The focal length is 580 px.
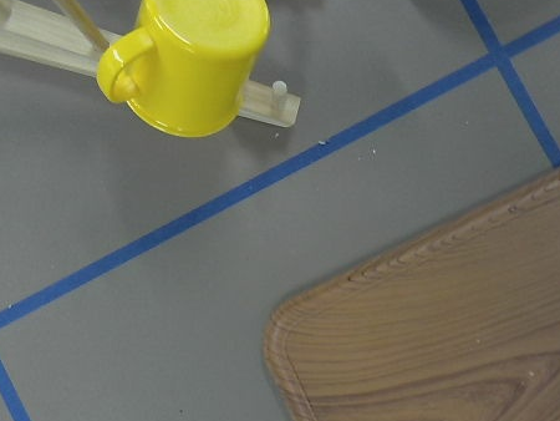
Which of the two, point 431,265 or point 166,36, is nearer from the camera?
point 166,36

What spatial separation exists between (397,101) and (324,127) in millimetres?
53

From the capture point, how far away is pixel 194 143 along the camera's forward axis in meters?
0.394

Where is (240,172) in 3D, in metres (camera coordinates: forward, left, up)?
(0.394, 0.027, 0.026)

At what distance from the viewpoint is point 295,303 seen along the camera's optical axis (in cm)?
37.9

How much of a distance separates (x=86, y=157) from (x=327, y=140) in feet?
0.542

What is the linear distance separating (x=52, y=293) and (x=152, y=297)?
0.220 ft

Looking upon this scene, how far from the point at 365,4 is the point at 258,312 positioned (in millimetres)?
224

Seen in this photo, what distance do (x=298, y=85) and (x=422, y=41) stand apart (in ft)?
0.299

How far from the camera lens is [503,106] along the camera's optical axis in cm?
40.4

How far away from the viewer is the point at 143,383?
0.381 metres

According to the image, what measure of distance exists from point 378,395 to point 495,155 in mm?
180

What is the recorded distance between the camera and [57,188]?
388 mm

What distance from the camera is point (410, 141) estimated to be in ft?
1.312

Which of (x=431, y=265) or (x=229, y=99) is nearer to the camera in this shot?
(x=229, y=99)

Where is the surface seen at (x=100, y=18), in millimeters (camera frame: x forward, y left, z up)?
(395, 123, 132)

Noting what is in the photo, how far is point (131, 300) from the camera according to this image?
15.15 inches

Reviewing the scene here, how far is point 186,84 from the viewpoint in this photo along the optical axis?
30.0 cm

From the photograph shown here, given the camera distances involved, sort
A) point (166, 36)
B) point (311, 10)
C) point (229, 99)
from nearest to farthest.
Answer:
point (166, 36)
point (229, 99)
point (311, 10)

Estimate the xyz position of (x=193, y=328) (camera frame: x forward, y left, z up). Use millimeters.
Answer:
(385, 58, -79)

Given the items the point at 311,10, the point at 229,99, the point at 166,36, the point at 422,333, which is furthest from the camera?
the point at 311,10

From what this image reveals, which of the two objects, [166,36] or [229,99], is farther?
[229,99]

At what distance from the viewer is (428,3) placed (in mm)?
407
